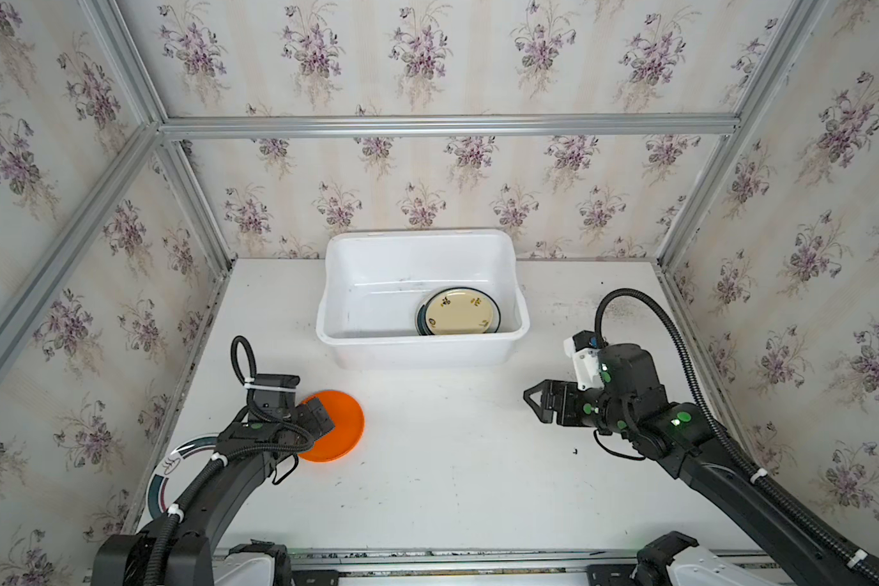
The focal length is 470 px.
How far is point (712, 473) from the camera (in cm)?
51.1
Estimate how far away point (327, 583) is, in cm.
74.9
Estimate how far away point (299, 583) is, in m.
0.75
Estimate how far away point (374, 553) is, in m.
0.81
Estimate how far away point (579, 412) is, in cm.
69.5
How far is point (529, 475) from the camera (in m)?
0.88
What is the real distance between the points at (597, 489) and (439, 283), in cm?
58.8
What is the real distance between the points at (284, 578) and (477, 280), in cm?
76.5
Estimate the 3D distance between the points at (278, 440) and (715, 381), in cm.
96.5
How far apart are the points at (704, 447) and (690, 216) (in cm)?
81.0
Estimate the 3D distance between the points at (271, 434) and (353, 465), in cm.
30.8
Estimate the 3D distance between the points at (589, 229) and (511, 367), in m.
0.46
